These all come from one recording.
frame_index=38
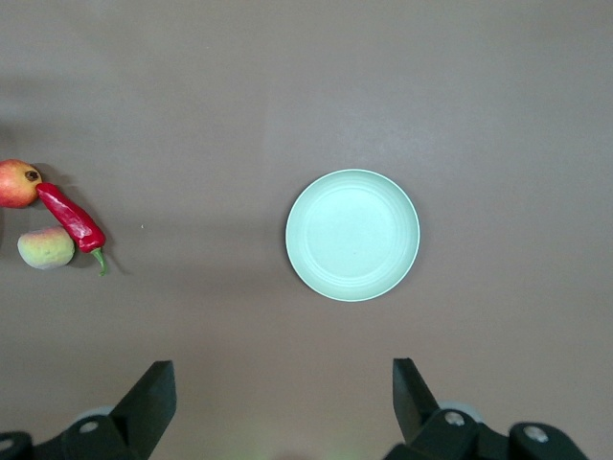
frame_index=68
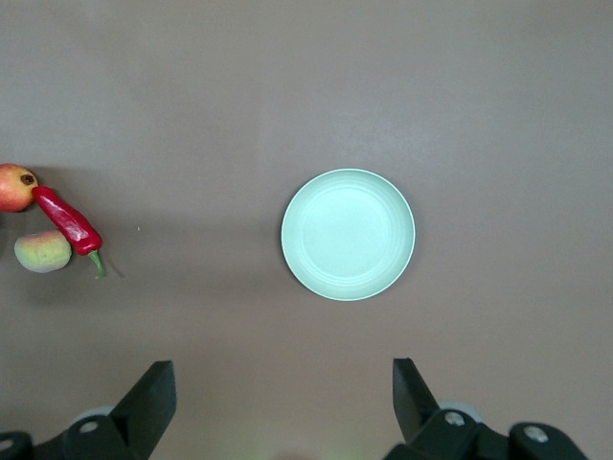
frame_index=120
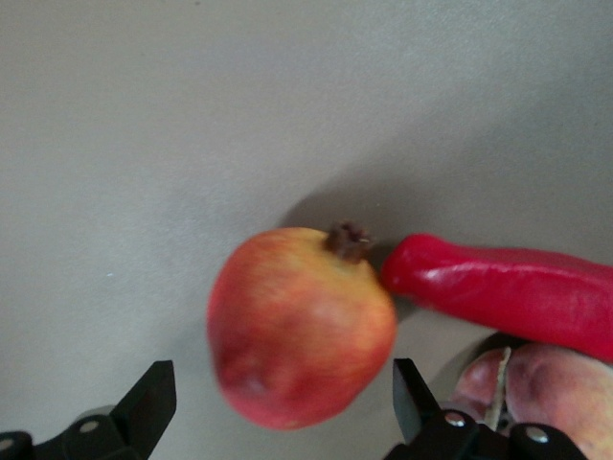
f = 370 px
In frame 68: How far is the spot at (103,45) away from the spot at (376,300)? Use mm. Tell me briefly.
631 mm
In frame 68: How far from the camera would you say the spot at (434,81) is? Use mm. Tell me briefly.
Maybe 602 mm.
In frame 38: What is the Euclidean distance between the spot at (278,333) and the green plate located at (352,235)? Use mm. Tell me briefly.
Approximately 223 mm.
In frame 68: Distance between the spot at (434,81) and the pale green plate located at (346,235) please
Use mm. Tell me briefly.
They're about 289 mm apart.
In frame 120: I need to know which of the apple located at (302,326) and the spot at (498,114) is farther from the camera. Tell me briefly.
The spot at (498,114) lies farther out.
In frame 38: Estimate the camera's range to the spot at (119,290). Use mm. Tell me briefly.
About 664 mm from the camera.
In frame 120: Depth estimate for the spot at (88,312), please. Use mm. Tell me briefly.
216 mm or so.
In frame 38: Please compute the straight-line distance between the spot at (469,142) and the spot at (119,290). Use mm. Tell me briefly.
approx 663 mm
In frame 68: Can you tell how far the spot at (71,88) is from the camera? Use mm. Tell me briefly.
I'd say 615 mm.
